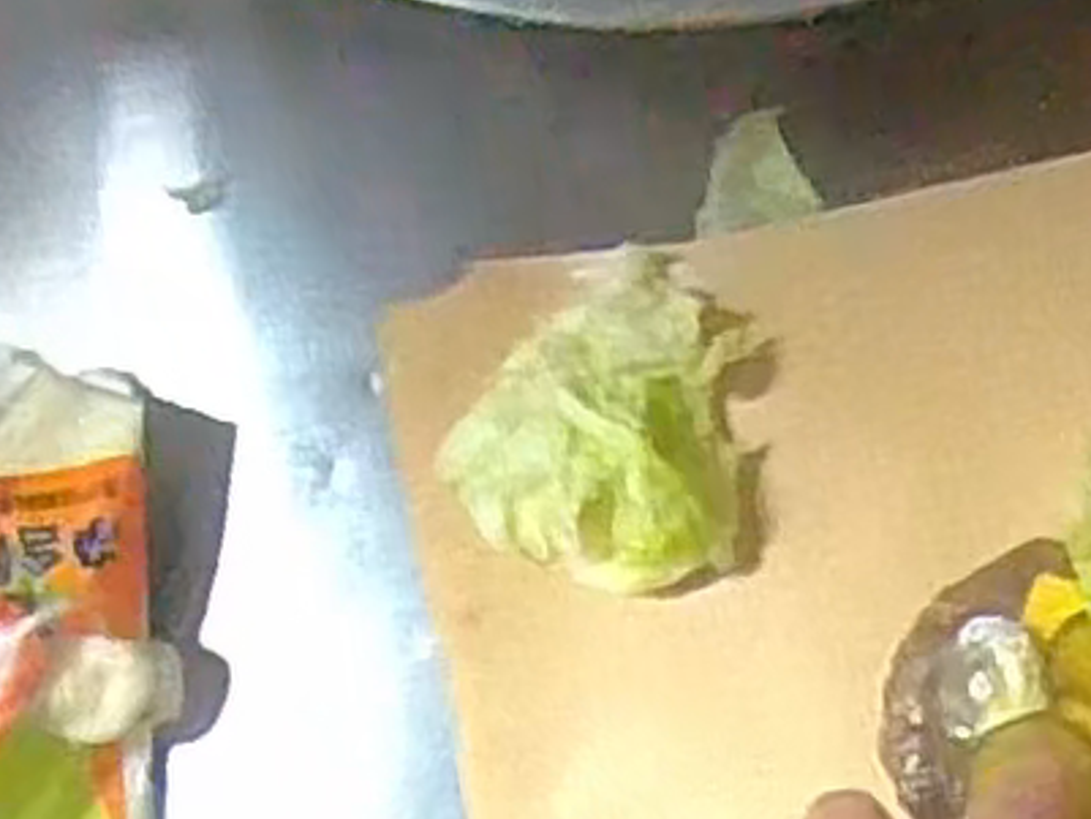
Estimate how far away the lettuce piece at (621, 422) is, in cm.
46.7
